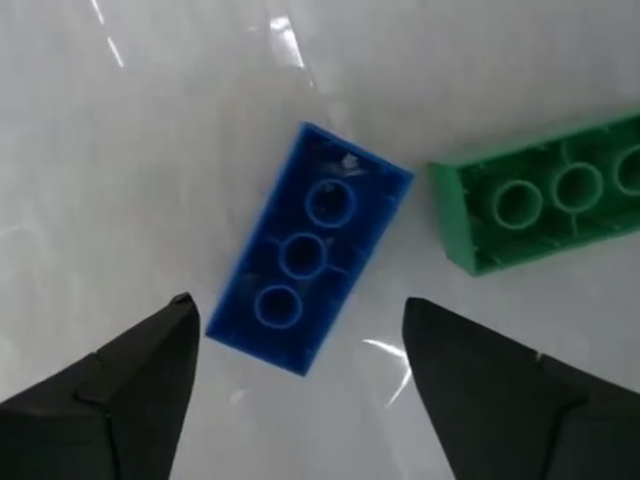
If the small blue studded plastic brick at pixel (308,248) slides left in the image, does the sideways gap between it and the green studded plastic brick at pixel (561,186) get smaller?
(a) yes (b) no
b
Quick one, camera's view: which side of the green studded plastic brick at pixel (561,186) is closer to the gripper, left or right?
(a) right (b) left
b
